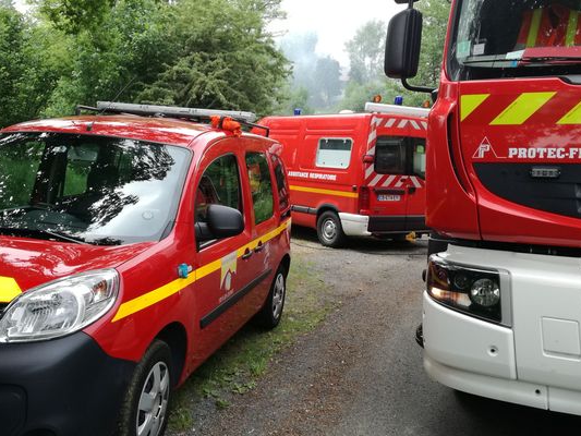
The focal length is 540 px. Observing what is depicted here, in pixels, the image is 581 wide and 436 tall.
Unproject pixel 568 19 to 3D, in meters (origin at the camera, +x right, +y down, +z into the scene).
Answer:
(1.49, -1.07, 2.91)

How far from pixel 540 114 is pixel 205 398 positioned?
8.62ft

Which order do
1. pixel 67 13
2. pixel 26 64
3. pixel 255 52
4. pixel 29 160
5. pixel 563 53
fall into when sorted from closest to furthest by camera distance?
pixel 563 53 → pixel 29 160 → pixel 67 13 → pixel 26 64 → pixel 255 52

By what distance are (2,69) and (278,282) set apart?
33.9ft

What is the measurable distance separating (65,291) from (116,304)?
8.6 inches

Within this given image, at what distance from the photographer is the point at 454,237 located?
2948 mm

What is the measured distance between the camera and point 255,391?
3.74 meters

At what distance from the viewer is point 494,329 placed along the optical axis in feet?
8.72

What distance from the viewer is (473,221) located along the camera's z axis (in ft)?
9.02

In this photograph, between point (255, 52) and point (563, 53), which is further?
point (255, 52)

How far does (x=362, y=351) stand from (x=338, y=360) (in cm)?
31

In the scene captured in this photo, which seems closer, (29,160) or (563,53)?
(563,53)

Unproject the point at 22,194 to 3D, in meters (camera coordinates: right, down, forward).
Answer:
(-1.63, -0.14, 3.28)

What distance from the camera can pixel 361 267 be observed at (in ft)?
26.7

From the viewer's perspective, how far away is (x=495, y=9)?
305 cm

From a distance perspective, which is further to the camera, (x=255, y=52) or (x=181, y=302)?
(x=255, y=52)

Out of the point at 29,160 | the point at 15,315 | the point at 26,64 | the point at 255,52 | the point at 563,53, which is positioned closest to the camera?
the point at 15,315

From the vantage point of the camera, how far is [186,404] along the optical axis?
3457mm

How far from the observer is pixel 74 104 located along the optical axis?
535 inches

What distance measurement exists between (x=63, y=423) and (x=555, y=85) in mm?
2665

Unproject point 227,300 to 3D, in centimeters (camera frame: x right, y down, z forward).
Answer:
(-43, 56, 367)

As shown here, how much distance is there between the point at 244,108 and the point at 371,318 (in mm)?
12837

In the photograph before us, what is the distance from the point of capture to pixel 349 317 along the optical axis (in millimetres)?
5553
